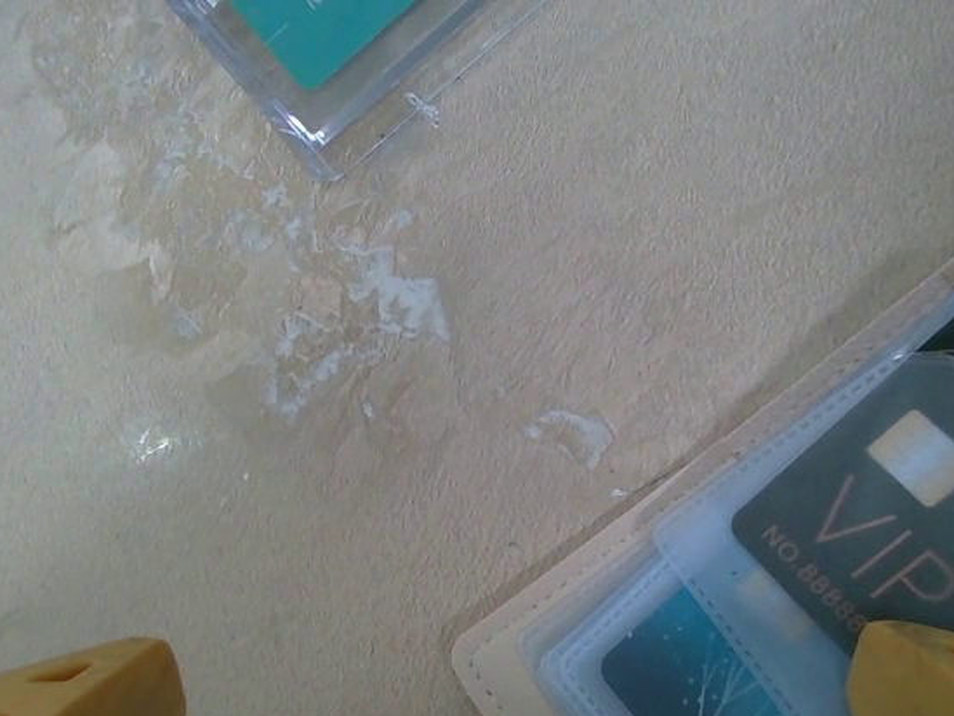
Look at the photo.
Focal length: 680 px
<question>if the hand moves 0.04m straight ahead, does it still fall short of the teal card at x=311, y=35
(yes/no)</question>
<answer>Yes</answer>
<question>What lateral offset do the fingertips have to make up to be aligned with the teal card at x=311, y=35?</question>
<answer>Left 1.6in</answer>
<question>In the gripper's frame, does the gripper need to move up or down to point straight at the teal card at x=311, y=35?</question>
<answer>Up</answer>
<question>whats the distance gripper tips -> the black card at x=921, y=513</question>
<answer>About 2.4in</answer>
